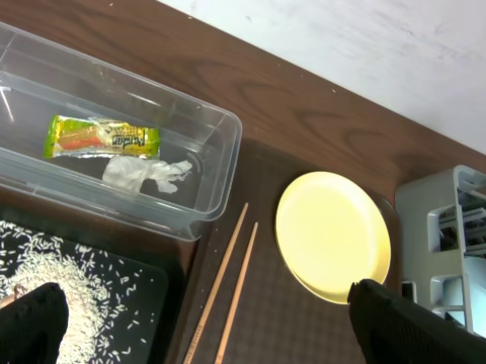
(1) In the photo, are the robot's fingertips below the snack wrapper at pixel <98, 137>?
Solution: yes
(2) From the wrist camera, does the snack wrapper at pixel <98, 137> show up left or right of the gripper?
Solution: left
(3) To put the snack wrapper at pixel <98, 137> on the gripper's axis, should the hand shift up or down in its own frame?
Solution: down
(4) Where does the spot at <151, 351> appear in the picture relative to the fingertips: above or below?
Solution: below
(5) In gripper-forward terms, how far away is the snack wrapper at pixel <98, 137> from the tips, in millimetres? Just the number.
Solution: 322
